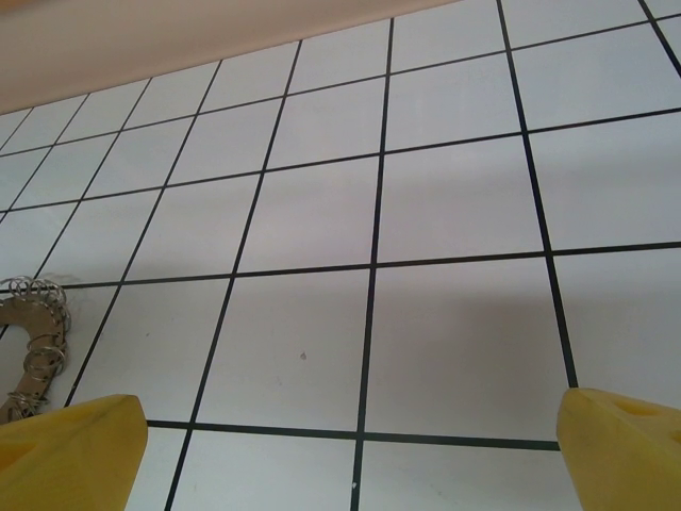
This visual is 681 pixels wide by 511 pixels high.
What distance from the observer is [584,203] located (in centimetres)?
24.3

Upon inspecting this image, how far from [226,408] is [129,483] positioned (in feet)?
0.509

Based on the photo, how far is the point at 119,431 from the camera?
8.4cm

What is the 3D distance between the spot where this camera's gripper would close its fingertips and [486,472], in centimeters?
12.5

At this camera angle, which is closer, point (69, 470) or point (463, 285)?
point (69, 470)

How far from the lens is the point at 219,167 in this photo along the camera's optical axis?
36.8cm

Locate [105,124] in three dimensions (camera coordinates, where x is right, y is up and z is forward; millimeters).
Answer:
(-271, 157, 481)

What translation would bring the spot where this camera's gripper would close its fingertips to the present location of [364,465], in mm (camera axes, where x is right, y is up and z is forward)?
(10, -64, 107)

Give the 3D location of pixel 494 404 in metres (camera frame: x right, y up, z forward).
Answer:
(0.073, -0.068, 0.198)

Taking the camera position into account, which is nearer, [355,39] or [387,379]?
[387,379]

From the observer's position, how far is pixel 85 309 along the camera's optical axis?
0.318m

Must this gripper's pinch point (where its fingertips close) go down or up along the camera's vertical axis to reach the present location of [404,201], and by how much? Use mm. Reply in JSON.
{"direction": "up", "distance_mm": 74}

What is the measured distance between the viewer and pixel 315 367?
0.236m

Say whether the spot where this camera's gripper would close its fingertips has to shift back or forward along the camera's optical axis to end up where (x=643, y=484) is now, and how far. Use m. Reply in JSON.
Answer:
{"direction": "back", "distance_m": 0.025}

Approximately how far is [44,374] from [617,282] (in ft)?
1.185

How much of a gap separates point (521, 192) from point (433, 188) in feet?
0.181

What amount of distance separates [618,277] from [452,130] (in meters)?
0.153

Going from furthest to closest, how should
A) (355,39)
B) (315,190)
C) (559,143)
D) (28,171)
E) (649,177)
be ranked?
1. (28,171)
2. (355,39)
3. (315,190)
4. (559,143)
5. (649,177)

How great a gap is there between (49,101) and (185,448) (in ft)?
1.850

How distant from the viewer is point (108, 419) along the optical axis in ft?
0.266

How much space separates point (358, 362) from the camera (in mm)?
230

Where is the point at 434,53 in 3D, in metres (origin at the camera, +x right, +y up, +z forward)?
(0.083, 0.181, 0.367)

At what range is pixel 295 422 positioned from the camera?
0.726ft

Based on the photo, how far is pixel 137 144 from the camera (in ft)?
1.419

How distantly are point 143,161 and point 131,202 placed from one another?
0.057 meters

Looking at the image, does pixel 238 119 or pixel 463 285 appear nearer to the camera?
pixel 463 285

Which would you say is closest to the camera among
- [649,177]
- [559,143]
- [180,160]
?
[649,177]
